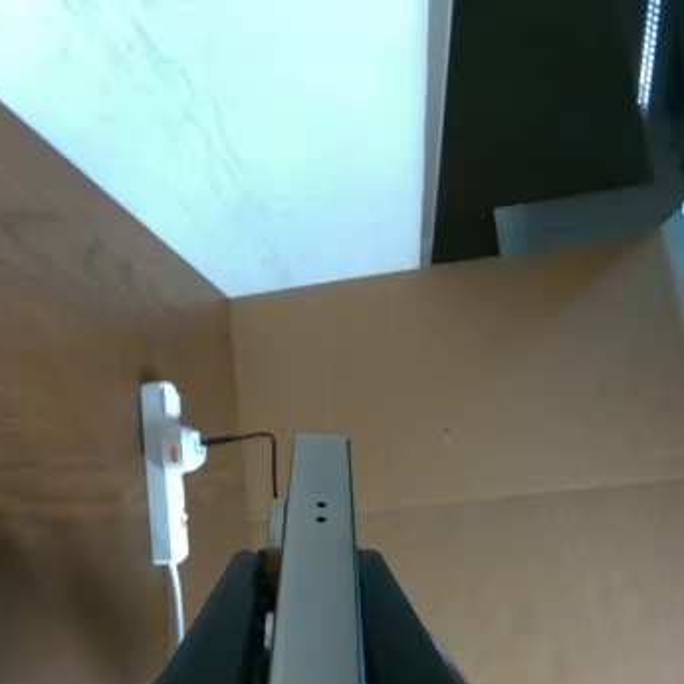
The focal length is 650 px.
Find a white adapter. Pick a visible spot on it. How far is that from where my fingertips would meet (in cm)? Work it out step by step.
Where the fingertips would meet: at (304, 585), depth ≈ 9.5 cm
White adapter: at (175, 453), depth ≈ 71.0 cm
Ahead = object depth - fingertip depth = 71.0 - 9.5 = 61.5 cm
Right of the fingertips ≈ -14.8 cm
Down from the fingertips ≈ 7.1 cm
Distance = √(ahead² + right² + down²) = √(61.5² + (-14.8)² + 7.1²) = 63.7 cm
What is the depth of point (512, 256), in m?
1.11
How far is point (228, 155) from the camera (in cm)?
68.4
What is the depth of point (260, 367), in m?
1.17
